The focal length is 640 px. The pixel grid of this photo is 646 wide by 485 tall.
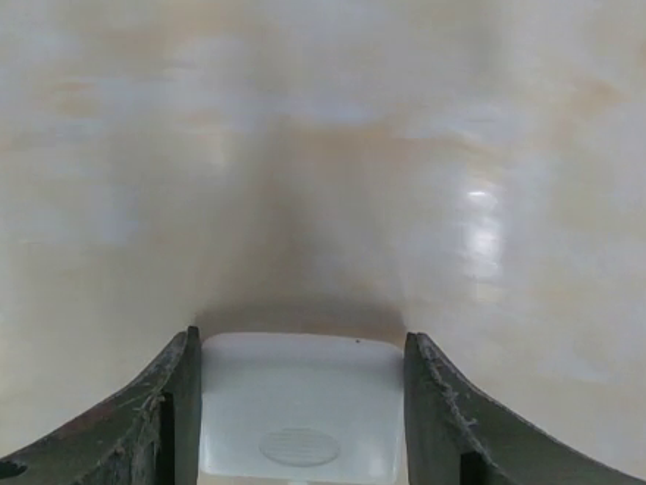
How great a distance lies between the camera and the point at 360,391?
148 mm

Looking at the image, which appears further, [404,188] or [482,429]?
[404,188]

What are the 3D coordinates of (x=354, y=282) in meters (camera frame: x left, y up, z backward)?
(-0.008, -0.010, -0.152)

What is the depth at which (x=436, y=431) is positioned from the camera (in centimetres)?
10.1

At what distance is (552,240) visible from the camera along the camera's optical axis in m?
0.154

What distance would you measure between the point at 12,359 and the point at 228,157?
7.0 centimetres

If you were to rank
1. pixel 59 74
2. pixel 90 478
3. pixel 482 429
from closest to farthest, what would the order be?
pixel 90 478, pixel 482 429, pixel 59 74

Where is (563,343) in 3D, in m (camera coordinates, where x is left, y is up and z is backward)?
(-0.061, -0.025, -0.159)

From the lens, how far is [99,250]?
0.146 meters

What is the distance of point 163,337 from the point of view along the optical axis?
151 mm

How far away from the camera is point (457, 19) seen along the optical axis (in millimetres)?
143

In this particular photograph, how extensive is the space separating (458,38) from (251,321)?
0.081 m

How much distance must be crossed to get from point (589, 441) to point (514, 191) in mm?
70

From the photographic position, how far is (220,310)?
15.1cm

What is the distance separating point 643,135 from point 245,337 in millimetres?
106

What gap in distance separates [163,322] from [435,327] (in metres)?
0.066

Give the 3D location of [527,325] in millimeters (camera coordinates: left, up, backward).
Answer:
(-51, -21, -158)

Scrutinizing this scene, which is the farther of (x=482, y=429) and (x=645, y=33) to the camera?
(x=645, y=33)

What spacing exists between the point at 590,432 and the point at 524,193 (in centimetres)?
6.7

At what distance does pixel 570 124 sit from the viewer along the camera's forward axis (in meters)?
0.149

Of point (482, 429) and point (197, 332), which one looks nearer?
point (482, 429)

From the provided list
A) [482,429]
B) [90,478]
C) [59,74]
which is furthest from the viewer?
[59,74]

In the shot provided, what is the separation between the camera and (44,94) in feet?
0.457
